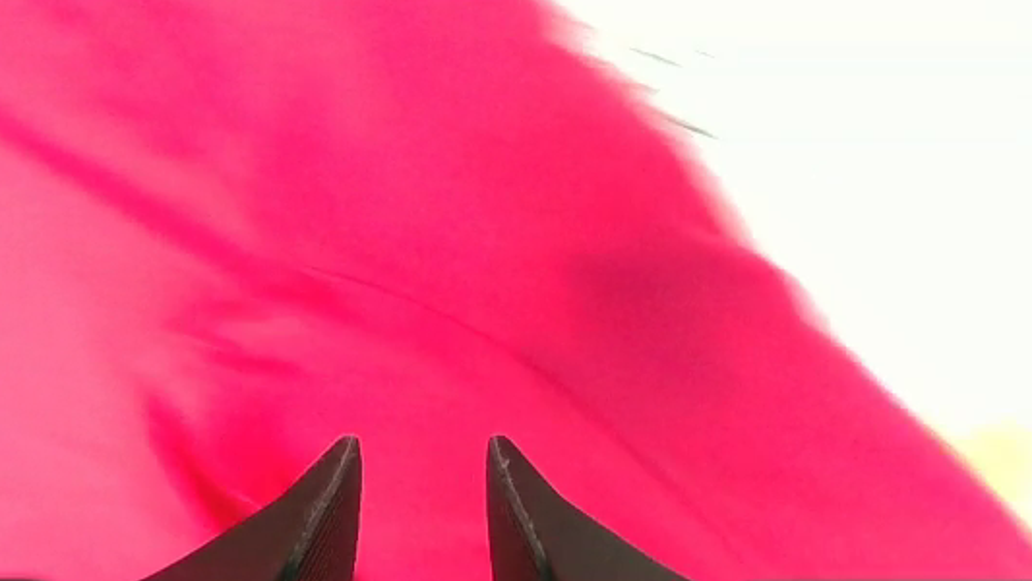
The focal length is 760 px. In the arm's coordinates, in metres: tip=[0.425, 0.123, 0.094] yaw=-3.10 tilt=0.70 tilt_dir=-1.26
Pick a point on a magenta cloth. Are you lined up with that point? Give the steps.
Magenta cloth: at (206, 181)
Spot straight below the gripper: (480, 372)
Gap right in the image ≈ -0.085 m
Gap up in the image ≈ 0.055 m
Image right, in the arm's axes = (cos(yaw), sin(yaw)) = (cos(-3.10), sin(-3.10)) = (-0.999, -0.042)
Image up, in the arm's axes = (-sin(yaw), cos(yaw)) = (0.042, -0.999)
Move = gap right × image right + gap up × image up = -0.085 × (-0.999, -0.042) + 0.055 × (0.042, -0.999) = (0.087, -0.051) m
New position = tip + move = (0.425, 0.123) + (0.087, -0.051) = (0.512, 0.072) m
Distance to move = √(0.087² + (-0.051)²) = 0.101 m
Lined up (within 0.02 m)? 0.101 ≥ 0.02, so no
